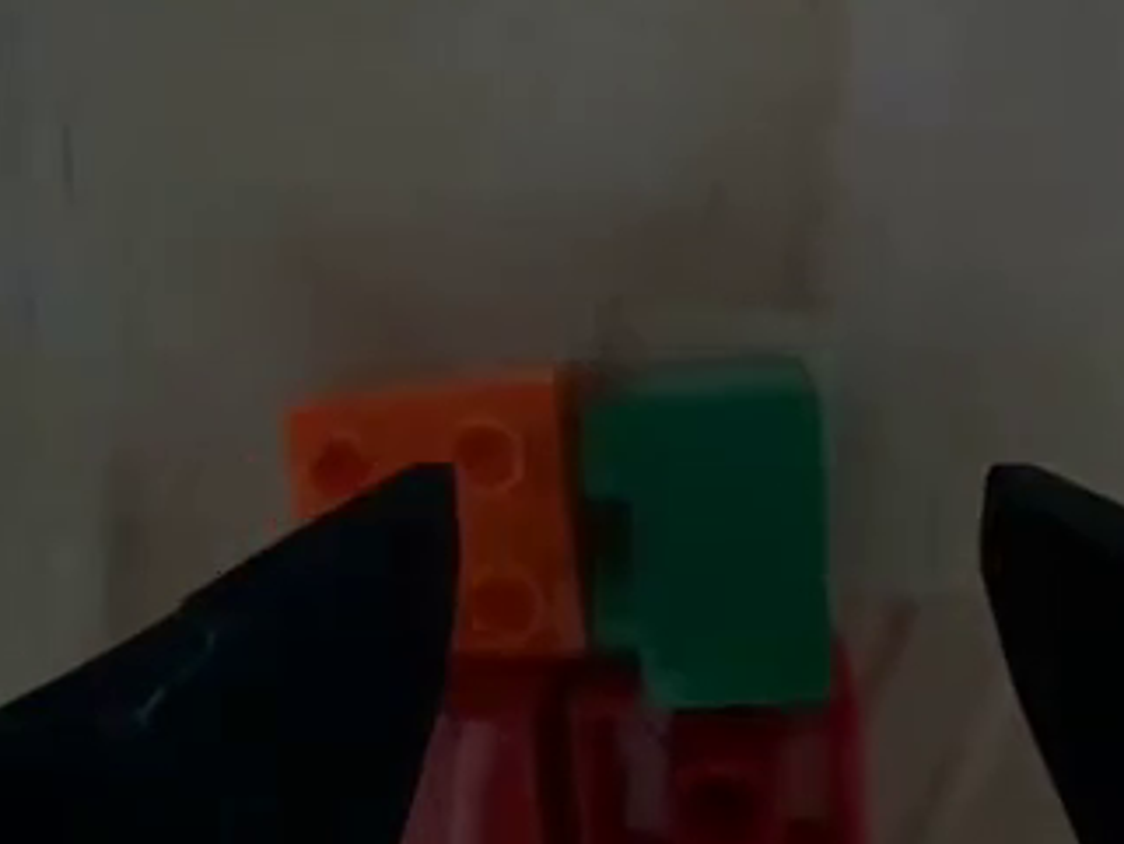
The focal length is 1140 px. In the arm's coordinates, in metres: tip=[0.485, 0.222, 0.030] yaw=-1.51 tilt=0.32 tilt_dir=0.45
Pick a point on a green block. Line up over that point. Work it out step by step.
Green block: pixel (702, 432)
Going straight down, the gripper lands at: (734, 507)
Gap right in the image ≈ -0.004 m
Gap up in the image ≈ 0.007 m
Image right, in the arm's axes = (cos(yaw), sin(yaw)) = (cos(-1.51), sin(-1.51)) = (0.061, -0.998)
Image up, in the arm's axes = (-sin(yaw), cos(yaw)) = (0.998, 0.061)
Move = gap right · image right + gap up · image up = -0.004 · (0.061, -0.998) + 0.007 · (0.998, 0.061) = (0.007, 0.004) m
Target = tip + move = (0.485, 0.222) + (0.007, 0.004) = (0.492, 0.226) m
Length of the move = √(0.007² + 0.004²) = 0.008 m
Already lined up (within 0.02 m)? 0.008 < 0.02, so yes
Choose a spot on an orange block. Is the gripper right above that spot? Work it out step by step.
Orange block: pixel (491, 425)
Going straight down, the gripper lands at: (734, 507)
Gap right in the image ≈ -0.026 m
Gap up in the image ≈ 0.007 m
Image right, in the arm's axes = (cos(yaw), sin(yaw)) = (cos(-1.51), sin(-1.51)) = (0.061, -0.998)
Image up, in the arm's axes = (-sin(yaw), cos(yaw)) = (0.998, 0.061)
Move = gap right · image right + gap up · image up = -0.026 · (0.061, -0.998) + 0.007 · (0.998, 0.061) = (0.005, 0.026) m
Target = tip + move = (0.485, 0.222) + (0.005, 0.026) = (0.490, 0.248) m
Length of the move = √(0.005² + 0.026²) = 0.026 m
Lined up (within 0.02 m)? 0.026 ≥ 0.02, so no
